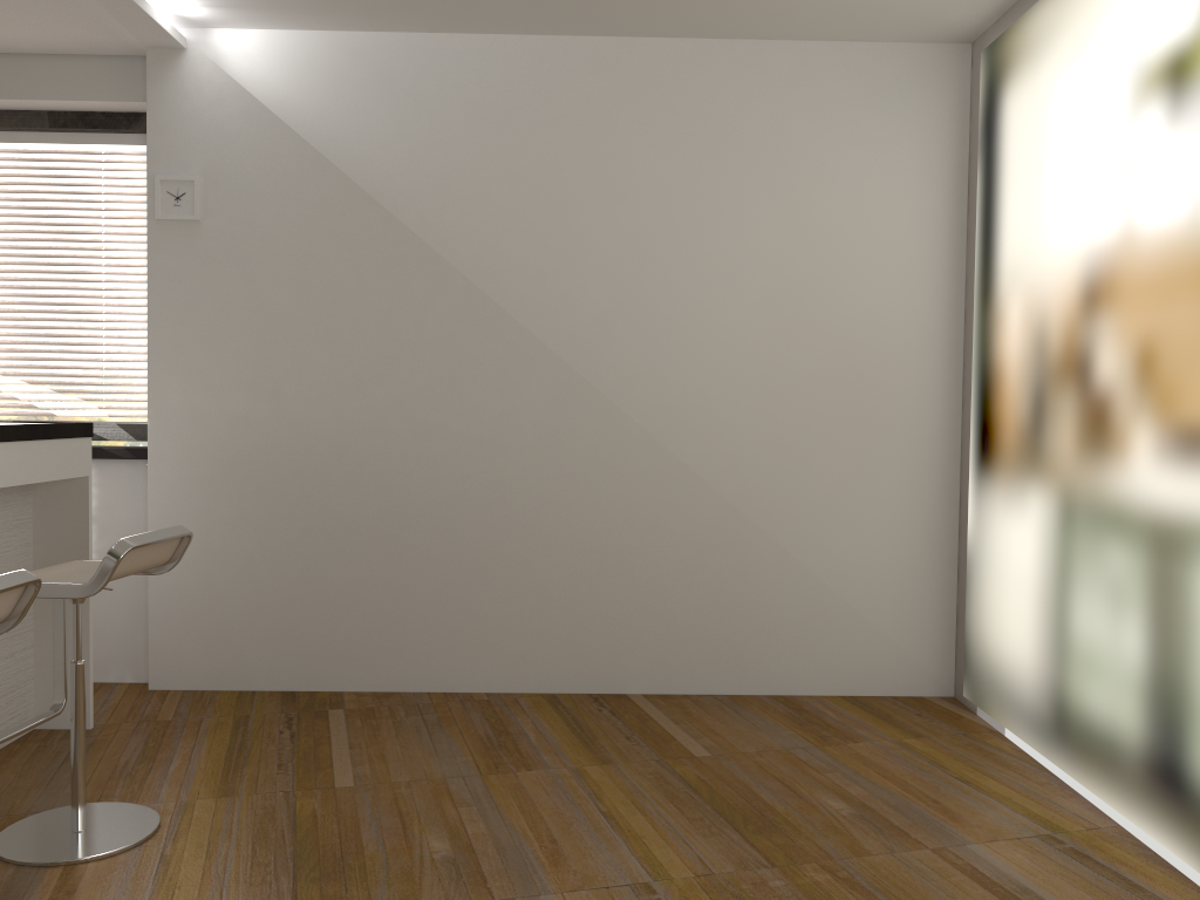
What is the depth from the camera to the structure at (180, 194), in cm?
428.8
